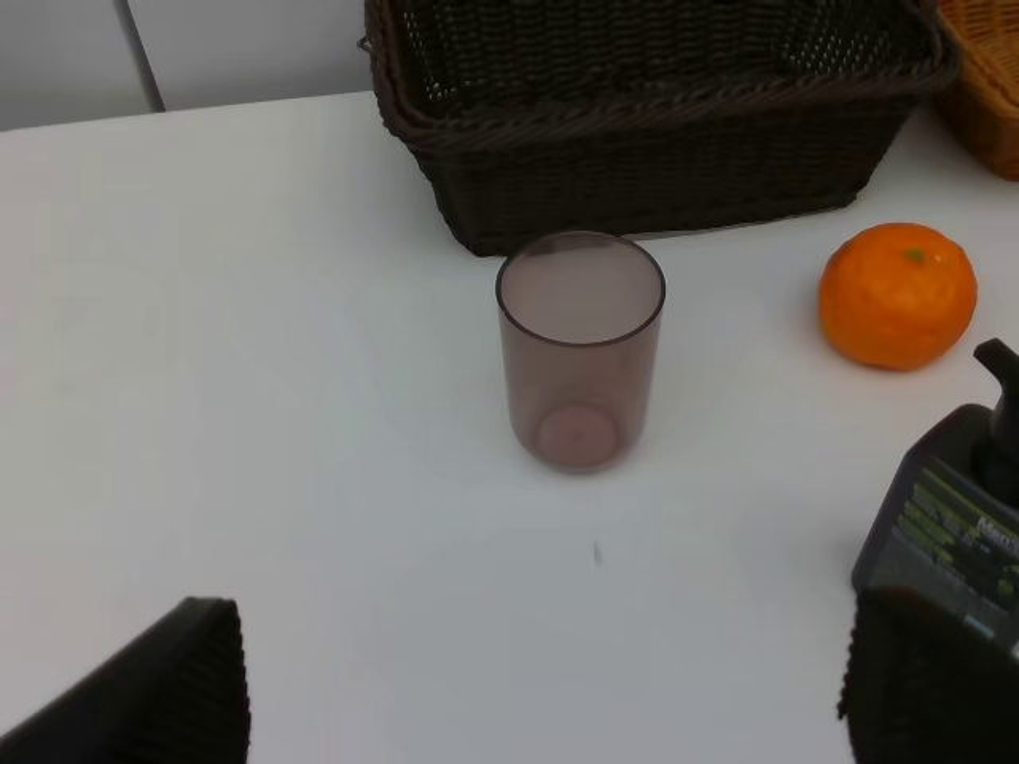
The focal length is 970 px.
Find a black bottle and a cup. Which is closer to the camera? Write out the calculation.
Black bottle: at (956, 534), depth ≈ 34.0 cm
Cup: at (580, 350), depth ≈ 37.7 cm
Depths: 34.0 < 37.7
Closer: black bottle
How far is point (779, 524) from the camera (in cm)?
43.7
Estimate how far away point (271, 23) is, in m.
0.671
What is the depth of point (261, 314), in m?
0.534
